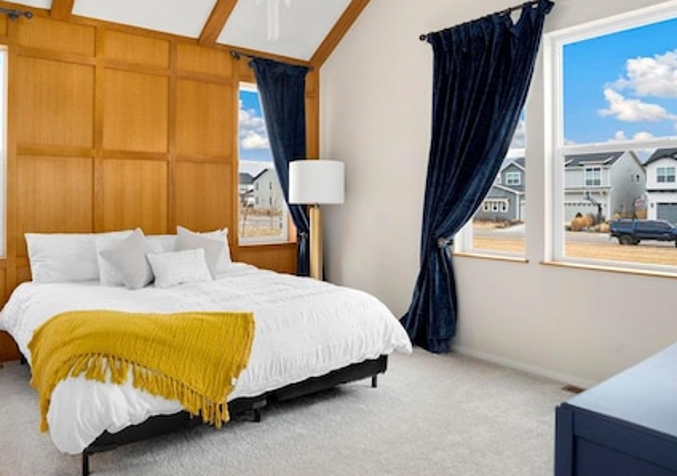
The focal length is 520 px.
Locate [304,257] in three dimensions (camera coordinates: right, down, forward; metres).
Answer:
(-0.37, 0.20, 5.29)

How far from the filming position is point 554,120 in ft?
12.7

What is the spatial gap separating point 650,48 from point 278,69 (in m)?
3.02

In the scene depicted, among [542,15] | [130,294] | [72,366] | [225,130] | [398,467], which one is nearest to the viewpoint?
[72,366]

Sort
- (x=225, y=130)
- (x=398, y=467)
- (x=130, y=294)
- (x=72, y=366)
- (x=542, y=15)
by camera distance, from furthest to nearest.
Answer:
(x=225, y=130) → (x=542, y=15) → (x=130, y=294) → (x=398, y=467) → (x=72, y=366)

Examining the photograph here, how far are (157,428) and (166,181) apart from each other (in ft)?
8.49

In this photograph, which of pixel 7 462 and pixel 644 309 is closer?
pixel 7 462

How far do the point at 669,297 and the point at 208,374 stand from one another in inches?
106

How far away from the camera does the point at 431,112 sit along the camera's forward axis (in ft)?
14.4

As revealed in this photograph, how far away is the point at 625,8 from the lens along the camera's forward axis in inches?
135

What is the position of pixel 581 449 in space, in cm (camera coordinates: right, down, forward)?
(53, 47, 126)

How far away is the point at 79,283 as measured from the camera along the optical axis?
3.50 metres

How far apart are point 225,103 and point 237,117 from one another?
0.57 feet

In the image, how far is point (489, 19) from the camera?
3975mm

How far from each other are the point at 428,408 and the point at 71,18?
383cm

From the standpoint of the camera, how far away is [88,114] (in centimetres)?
399

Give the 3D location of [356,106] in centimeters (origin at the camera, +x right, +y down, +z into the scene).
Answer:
(16, -128, 509)

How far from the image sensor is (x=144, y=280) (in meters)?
3.48

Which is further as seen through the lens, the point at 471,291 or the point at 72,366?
the point at 471,291

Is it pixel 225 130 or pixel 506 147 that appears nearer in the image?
pixel 506 147

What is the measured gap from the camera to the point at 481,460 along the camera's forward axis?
258cm

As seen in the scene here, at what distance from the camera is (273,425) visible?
282cm

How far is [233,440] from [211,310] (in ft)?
2.18
